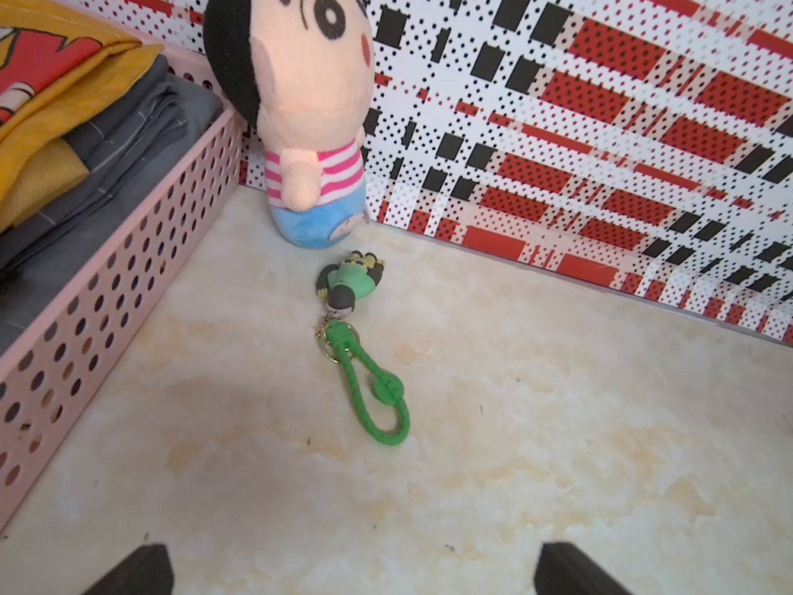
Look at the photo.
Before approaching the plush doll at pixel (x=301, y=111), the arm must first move 3.1 cm left and 9.4 cm up.
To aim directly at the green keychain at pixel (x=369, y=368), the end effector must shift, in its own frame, down.
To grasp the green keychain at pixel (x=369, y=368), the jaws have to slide right.
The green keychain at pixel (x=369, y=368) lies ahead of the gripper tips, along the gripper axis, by 17.7 cm.
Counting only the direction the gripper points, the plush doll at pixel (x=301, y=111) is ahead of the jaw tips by 20.8 cm.
